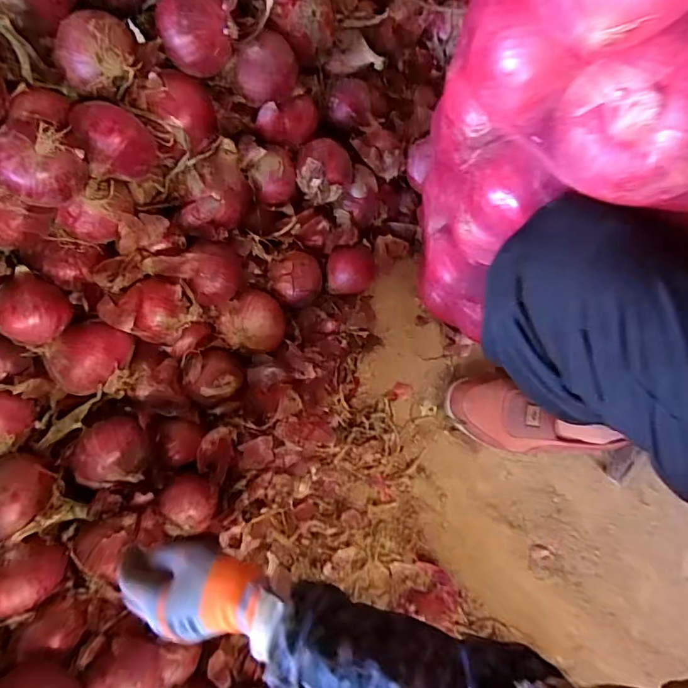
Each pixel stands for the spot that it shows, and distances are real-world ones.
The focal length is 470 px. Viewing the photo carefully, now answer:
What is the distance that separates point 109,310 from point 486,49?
464 millimetres

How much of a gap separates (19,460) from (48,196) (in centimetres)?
27.8

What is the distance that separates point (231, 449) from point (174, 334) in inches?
6.82

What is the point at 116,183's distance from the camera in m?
0.523

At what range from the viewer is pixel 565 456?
65.5 cm

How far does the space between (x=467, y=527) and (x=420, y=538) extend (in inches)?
2.59

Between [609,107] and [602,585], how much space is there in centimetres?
61.9

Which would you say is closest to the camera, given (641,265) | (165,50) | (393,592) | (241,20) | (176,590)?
(641,265)

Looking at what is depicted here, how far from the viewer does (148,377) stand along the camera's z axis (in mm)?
589

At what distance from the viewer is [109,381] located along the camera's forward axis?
55.0 cm

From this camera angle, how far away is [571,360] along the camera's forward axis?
0.970 ft

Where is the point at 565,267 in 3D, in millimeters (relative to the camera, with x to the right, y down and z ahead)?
(126, -44, 267)

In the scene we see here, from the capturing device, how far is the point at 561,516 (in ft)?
2.095

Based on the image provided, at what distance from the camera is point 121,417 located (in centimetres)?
55.0

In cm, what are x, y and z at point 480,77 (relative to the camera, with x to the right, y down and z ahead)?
(8.8, -17.1, 30.0)

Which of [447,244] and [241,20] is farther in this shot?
[241,20]

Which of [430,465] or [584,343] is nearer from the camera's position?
[584,343]

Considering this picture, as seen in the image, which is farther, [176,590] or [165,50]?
[165,50]

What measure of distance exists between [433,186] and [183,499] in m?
0.472

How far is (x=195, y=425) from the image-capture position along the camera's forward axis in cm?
60.2

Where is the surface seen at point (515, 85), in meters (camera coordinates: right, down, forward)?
(0.104, -0.157, 0.285)

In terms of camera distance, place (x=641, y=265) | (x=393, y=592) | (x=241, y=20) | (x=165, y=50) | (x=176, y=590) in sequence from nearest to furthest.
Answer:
(x=641, y=265) → (x=176, y=590) → (x=165, y=50) → (x=241, y=20) → (x=393, y=592)

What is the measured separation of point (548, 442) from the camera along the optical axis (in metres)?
0.607
